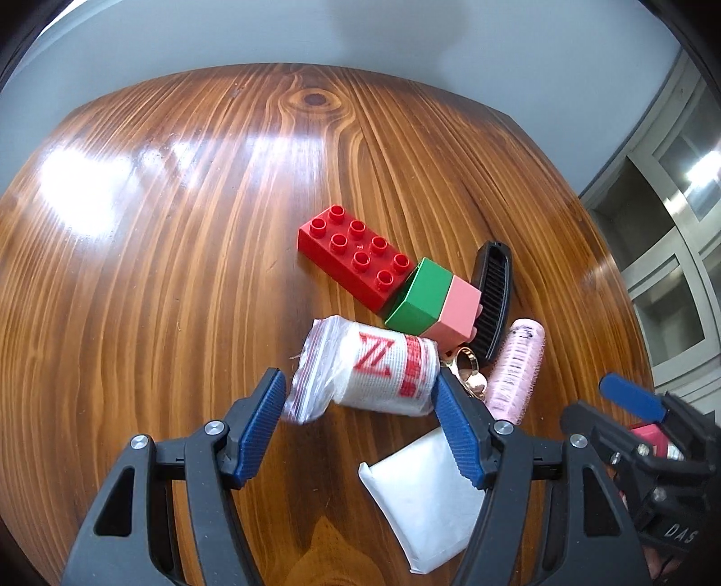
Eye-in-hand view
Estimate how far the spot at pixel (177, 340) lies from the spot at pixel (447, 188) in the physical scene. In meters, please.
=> 0.242 m
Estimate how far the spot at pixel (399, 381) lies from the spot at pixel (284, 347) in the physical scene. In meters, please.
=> 0.063 m
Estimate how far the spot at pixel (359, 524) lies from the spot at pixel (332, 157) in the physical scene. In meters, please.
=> 0.259 m
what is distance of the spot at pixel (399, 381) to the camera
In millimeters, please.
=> 106 mm
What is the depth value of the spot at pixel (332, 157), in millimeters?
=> 215 mm
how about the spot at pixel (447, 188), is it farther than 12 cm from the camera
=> yes
